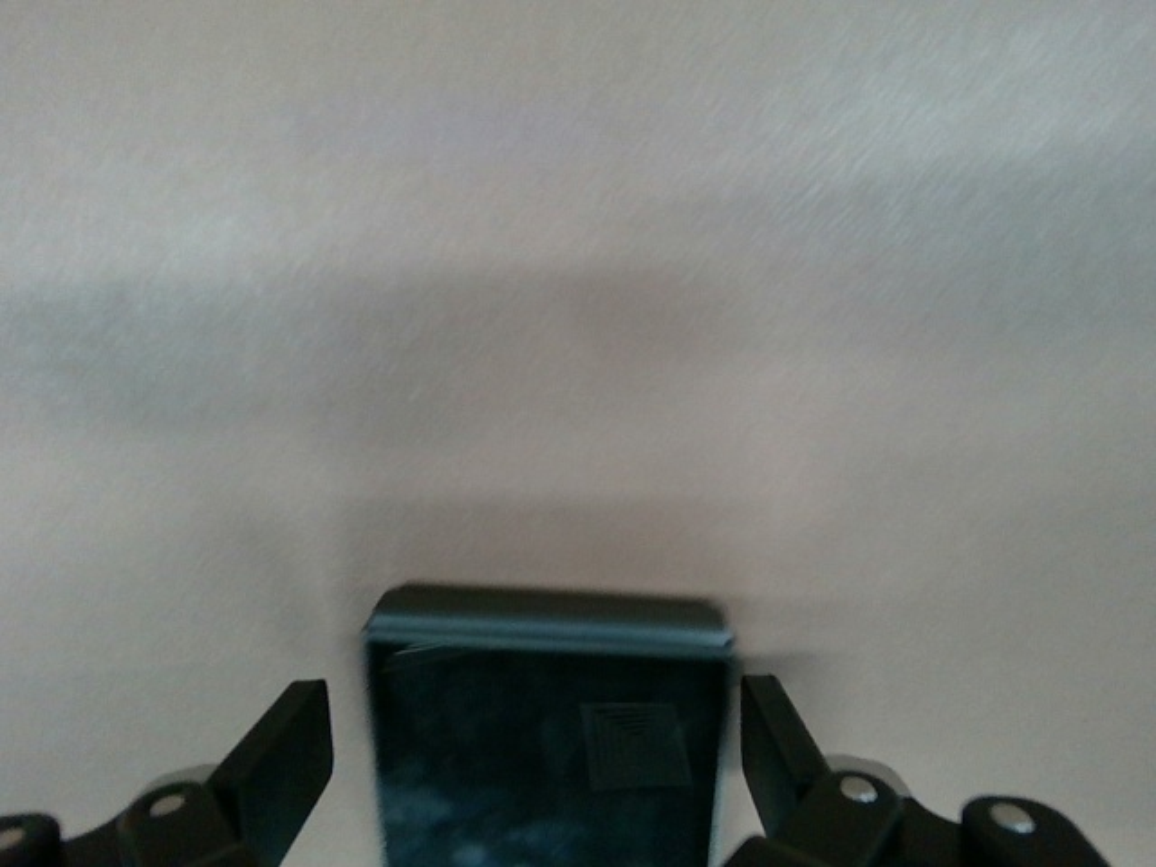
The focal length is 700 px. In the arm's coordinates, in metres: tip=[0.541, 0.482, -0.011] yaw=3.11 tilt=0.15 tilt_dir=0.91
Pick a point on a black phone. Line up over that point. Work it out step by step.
Black phone: pixel (551, 741)
Spot straight below the gripper: (536, 690)
Error right in the picture ≈ 0.007 m
Error up in the picture ≈ 0.006 m (measured in the arm's xy plane; from this camera angle, the point appears below the landing spot)
Picture right, in the arm's axes = (cos(yaw), sin(yaw)) = (cos(3.11), sin(3.11)) = (-1.000, 0.032)
Picture up, in the arm's axes = (-sin(yaw), cos(yaw)) = (-0.032, -1.000)
Move = error right * picture right + error up * picture up = 0.007 * (-1.000, 0.032) + 0.006 * (-0.032, -1.000) = (-0.007, -0.006) m
Goal = tip + move = (0.541, 0.482) + (-0.007, -0.006) = (0.534, 0.476) m
Distance to move = sqrt((-0.007)^2 + (-0.006)^2) = 0.009 m
Lined up before moving (within 0.02 m)? 0.009 < 0.02, so yes
